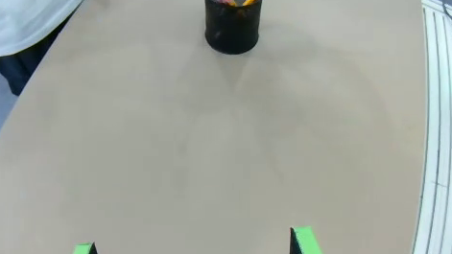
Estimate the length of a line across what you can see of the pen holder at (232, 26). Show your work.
Physical size ≈ 7.3 cm
Edge pixels: (205, 11), (260, 11)
Size in the image = 260 - 205 = 55 px
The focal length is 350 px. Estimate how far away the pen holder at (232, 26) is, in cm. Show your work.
Distance from the camera = focal length * physical size / size in the image = 350 * 7.3 / 55 = 46.5 cm
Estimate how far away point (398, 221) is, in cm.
38.9
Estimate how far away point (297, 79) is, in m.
0.478
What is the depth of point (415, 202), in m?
0.396
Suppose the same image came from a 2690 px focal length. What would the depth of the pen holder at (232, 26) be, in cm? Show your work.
Distance from the camera = focal length * physical size / size in the image = 2690 * 7.3 / 55 = 357.0 cm
